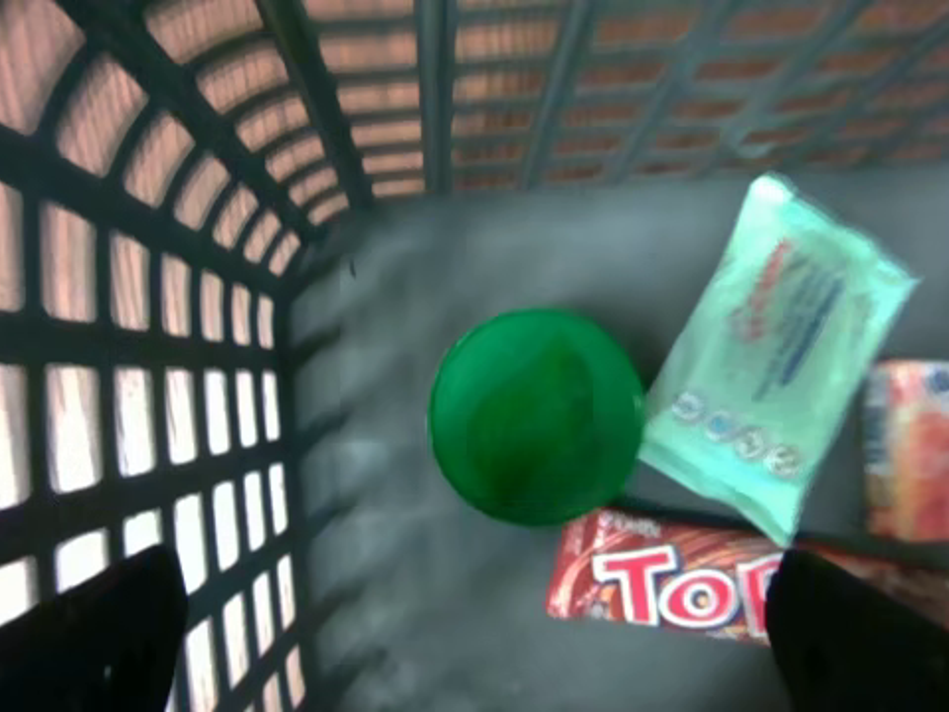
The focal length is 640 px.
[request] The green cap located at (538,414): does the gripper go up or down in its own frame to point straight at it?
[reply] To aim directly at the green cap located at (538,414), the end effector must shift, in its own frame, down.
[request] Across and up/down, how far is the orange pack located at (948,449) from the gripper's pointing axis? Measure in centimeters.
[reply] The alignment correction needed for the orange pack located at (948,449) in the gripper's own frame is 19.2 cm right and 7.4 cm down.
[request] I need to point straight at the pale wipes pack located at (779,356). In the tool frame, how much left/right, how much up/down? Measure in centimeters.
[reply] In the gripper's own frame, pointing the fingers straight at the pale wipes pack located at (779,356) calls for a shift of 12.6 cm right and 4.2 cm down.
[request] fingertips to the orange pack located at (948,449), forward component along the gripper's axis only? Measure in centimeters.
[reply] It's 14.3 cm.
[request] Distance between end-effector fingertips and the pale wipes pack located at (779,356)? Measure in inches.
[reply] The gap is 8.2 in.
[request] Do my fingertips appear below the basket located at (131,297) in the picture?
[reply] Yes.
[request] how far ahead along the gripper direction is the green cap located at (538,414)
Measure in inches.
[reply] Approx. 3.6 in.
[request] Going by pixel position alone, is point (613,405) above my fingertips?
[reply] Yes.
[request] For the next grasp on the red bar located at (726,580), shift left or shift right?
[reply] The answer is right.
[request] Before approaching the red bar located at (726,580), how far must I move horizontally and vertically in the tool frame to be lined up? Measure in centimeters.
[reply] To line the gripper up with the red bar located at (726,580) in its own frame, it should move 10.3 cm right and 12.1 cm down.
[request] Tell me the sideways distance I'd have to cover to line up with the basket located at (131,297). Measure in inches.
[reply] Roughly 3.3 in left for the basket located at (131,297).
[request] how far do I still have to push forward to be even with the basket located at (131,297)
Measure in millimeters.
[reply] About 77 mm, forward only.
